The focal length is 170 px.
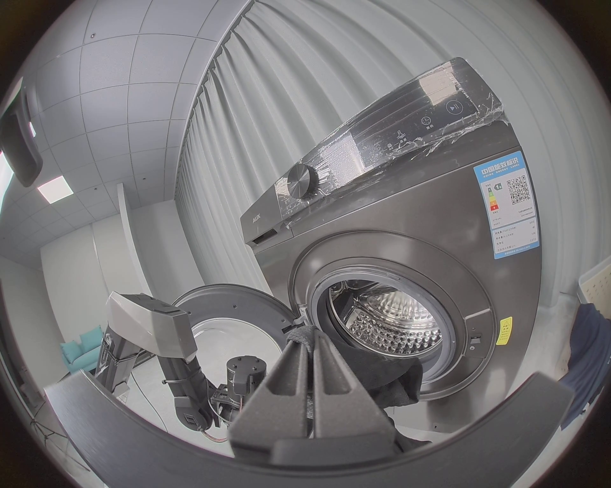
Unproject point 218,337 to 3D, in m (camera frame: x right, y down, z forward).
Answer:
(-0.236, 0.252, 0.375)

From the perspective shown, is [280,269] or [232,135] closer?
[280,269]

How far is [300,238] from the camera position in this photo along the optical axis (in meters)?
0.34

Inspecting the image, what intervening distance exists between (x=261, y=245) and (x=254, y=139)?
0.99 metres

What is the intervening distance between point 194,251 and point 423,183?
421.0 centimetres

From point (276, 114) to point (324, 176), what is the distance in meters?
0.96

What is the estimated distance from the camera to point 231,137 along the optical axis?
120.6 cm

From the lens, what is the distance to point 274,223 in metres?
0.36

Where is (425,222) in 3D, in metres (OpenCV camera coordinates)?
(0.149, -0.026, 0.179)

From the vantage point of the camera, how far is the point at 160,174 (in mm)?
2542

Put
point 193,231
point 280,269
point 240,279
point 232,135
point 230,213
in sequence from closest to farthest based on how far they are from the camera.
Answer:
point 280,269
point 232,135
point 230,213
point 240,279
point 193,231

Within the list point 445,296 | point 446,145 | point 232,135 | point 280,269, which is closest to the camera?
point 446,145

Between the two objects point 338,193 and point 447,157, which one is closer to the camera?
point 447,157

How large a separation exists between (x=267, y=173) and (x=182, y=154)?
2.66 meters

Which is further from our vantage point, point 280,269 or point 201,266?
point 201,266

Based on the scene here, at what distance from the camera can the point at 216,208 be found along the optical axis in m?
1.78

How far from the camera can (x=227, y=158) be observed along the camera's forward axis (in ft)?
4.40

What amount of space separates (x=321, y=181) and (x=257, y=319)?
1.184 feet

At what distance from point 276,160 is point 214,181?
1.07 metres

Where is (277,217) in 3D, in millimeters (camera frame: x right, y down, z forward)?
(-61, -56, 349)

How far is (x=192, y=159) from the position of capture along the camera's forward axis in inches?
79.05

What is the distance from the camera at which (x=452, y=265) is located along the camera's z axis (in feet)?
0.57

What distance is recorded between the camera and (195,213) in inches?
98.36
